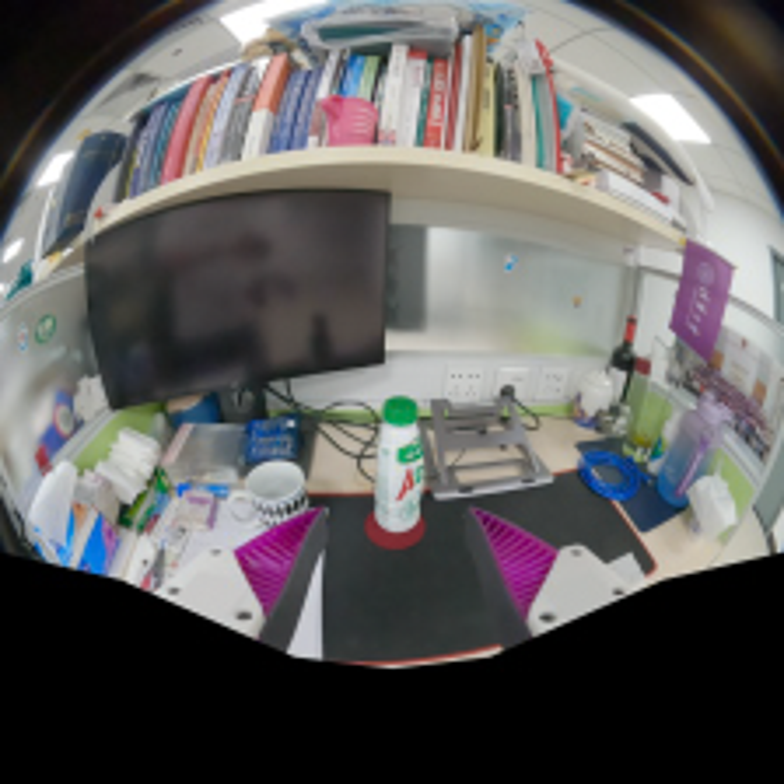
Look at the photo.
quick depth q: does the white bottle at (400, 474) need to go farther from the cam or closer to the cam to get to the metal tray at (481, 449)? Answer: farther
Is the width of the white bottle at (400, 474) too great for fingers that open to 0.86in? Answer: Yep.
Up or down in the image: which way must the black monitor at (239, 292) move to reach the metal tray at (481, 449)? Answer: down
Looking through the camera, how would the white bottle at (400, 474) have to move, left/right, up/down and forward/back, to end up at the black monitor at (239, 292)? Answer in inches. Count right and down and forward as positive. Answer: (-9.7, -10.0, 2.2)
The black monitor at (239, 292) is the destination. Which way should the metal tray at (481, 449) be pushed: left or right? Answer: left
